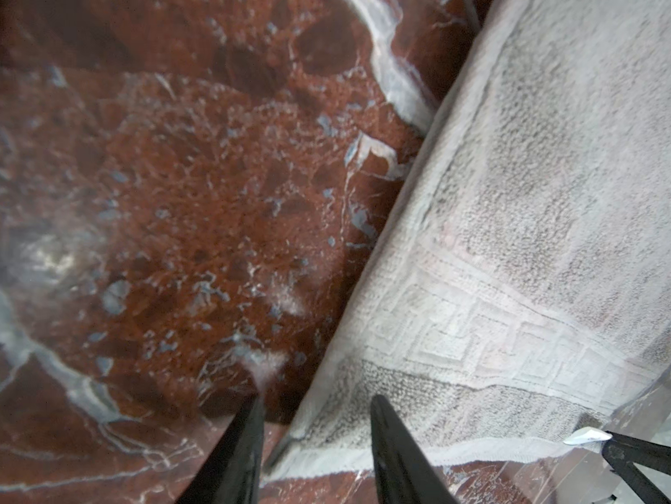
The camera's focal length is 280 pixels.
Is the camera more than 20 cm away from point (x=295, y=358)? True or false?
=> false
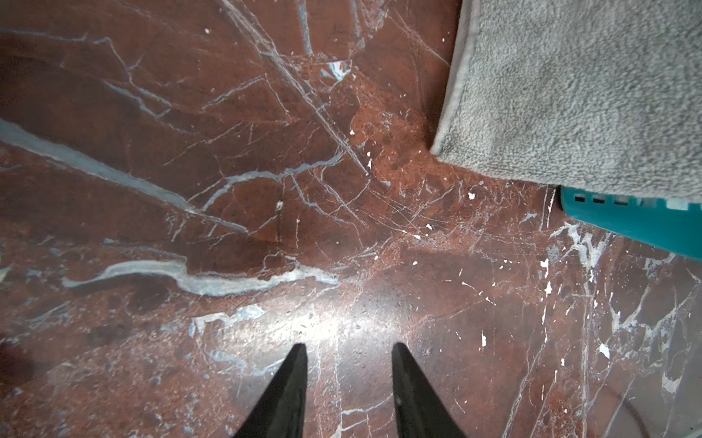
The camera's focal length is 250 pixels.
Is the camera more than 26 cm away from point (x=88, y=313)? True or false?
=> false
